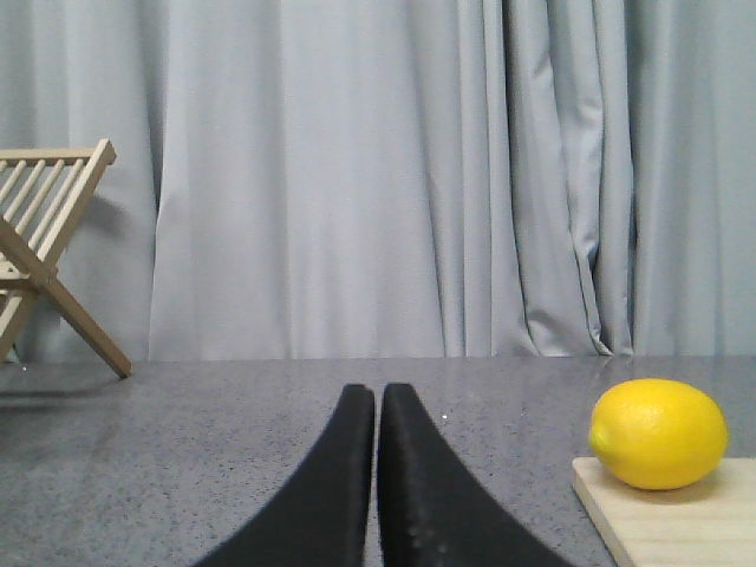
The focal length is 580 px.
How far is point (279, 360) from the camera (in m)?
0.740
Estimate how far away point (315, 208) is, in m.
0.749
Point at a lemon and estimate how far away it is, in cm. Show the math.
Location: (657, 434)
Edges: (657, 378), (657, 488)
Size in pixels = 488 − 378 = 110 px
Real size ≈ 6.6 cm
Depth = focal length × real size ÷ size in pixels = 580 × 6.6 ÷ 110 = 34.8 cm
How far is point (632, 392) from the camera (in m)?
0.364
